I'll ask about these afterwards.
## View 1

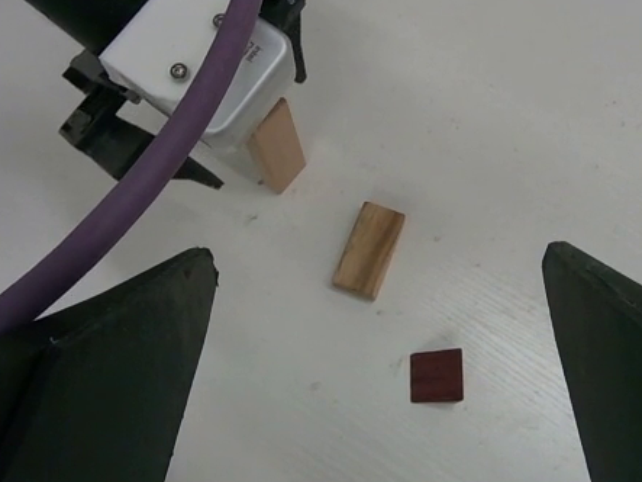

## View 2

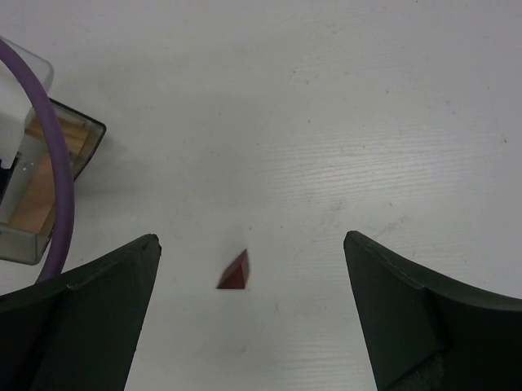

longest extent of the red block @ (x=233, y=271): 4.5 cm
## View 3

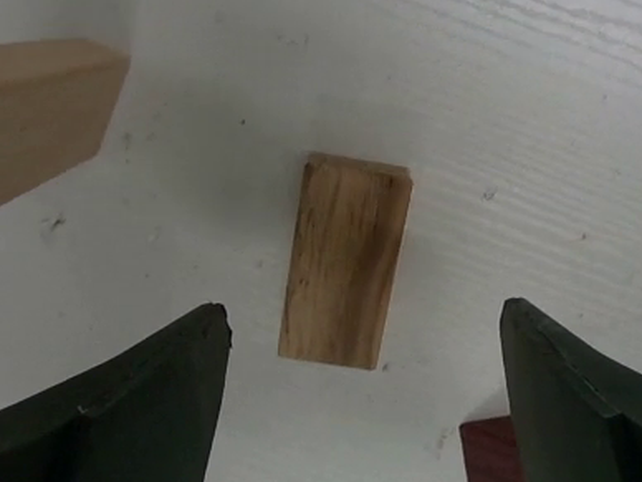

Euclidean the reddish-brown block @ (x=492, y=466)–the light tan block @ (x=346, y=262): 8.9 cm
